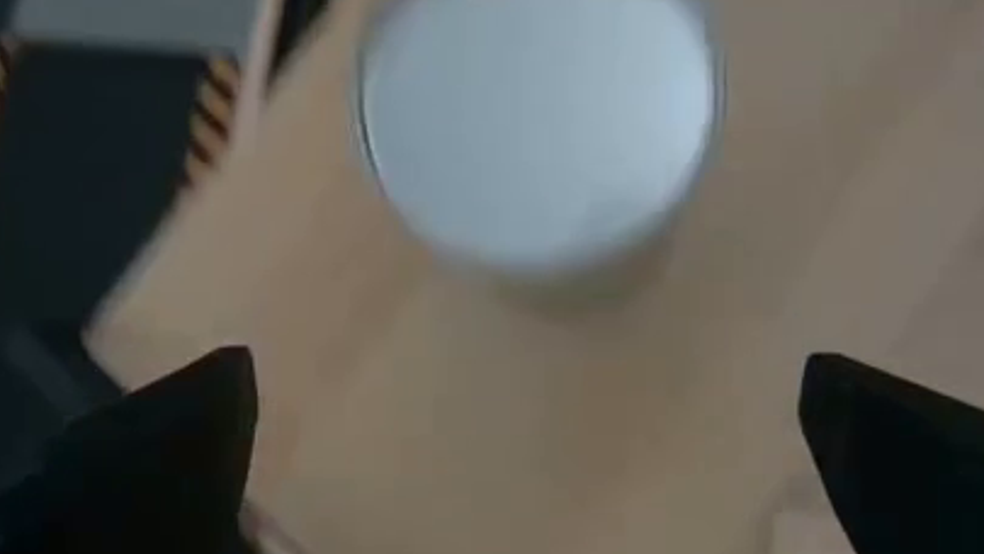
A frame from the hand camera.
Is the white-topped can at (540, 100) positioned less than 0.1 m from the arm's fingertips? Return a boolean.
true
